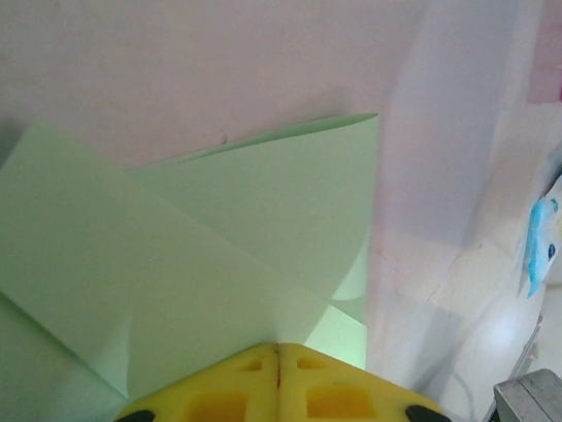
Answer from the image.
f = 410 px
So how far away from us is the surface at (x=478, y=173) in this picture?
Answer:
roughly 0.195 m
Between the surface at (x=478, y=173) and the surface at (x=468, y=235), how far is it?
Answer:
roughly 0.032 m
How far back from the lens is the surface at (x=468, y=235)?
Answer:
roughly 0.205 m
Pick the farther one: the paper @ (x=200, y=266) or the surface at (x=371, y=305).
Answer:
the surface at (x=371, y=305)
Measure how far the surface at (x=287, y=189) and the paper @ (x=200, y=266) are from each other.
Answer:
roughly 0.024 m
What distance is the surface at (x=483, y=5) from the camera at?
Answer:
roughly 0.152 m
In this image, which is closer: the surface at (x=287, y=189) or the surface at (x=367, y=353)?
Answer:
the surface at (x=287, y=189)
